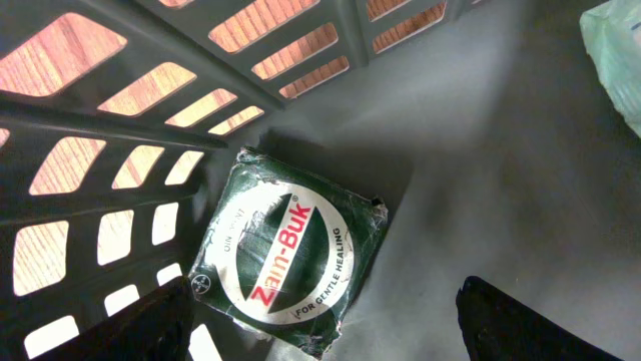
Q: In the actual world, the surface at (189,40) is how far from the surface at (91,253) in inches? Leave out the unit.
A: 2.9
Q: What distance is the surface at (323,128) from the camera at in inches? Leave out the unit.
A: 5.6
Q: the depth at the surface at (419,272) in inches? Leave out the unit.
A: 5.6
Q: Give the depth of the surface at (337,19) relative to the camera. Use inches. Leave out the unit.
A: 3.5
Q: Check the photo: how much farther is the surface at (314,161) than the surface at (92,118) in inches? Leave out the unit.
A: 2.7
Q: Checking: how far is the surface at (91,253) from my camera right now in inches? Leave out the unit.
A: 3.9
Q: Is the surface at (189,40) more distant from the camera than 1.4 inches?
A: Yes.
